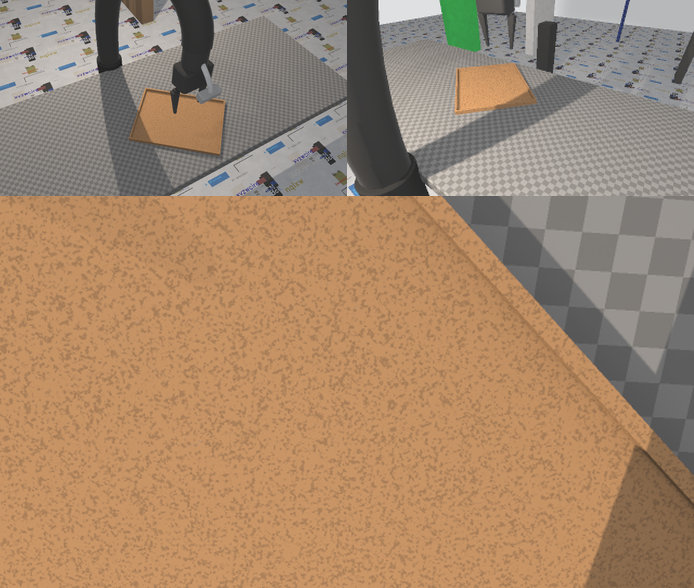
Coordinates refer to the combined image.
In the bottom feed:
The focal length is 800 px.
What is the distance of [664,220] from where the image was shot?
0.22 m

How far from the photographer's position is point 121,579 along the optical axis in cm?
23.0

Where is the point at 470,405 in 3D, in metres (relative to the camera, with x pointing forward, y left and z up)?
(0.228, -0.034, -0.004)

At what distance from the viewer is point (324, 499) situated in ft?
0.76

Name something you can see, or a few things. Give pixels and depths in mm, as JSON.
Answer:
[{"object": "tray", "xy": [191, 415], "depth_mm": 218}]

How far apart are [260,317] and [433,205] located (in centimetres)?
5.3

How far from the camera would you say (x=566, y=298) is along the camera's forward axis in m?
0.23

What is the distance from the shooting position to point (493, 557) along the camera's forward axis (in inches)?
9.60

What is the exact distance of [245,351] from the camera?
0.21 metres

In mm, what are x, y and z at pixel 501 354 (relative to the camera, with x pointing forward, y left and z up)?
(225, -42, 10)

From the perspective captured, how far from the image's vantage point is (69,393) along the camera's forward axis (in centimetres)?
21.2

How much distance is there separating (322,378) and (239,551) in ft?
0.19

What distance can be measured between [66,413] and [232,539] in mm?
59

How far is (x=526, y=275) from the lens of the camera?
223 mm
